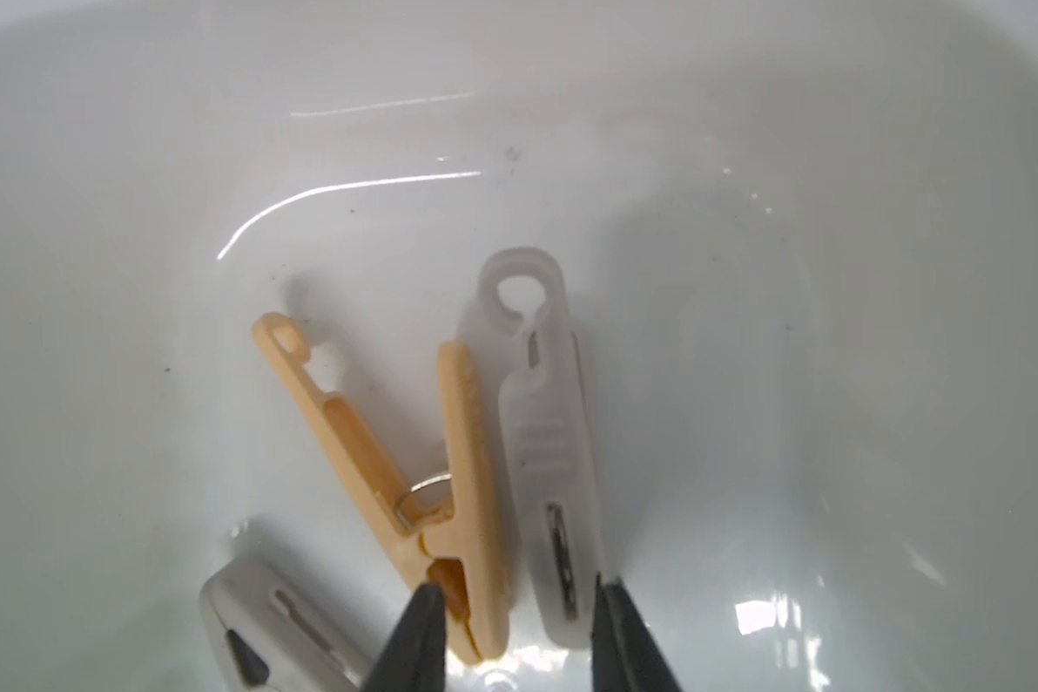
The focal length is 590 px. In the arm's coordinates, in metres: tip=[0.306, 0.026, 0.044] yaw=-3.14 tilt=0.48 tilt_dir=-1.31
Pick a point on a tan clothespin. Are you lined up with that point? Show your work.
Tan clothespin: pixel (476, 529)
Going straight down, the gripper lands at: (545, 579)
Gap right in the picture ≈ -0.014 m
Gap up in the picture ≈ 0.006 m
Picture right, in the arm's axes = (cos(yaw), sin(yaw)) = (cos(-3.14), sin(-3.14)) = (-1.000, -0.002)
Picture up, in the arm's axes = (-sin(yaw), cos(yaw)) = (0.002, -1.000)
Move = gap right × picture right + gap up × picture up = -0.014 × (-1.000, -0.002) + 0.006 × (0.002, -1.000) = (0.014, -0.006) m
New position = tip + move = (0.306, 0.026) + (0.014, -0.006) = (0.320, 0.020) m
Length of the move = √(0.014² + (-0.006)²) = 0.015 m
Lined up (within 0.02 m)? 0.015 < 0.02, so yes
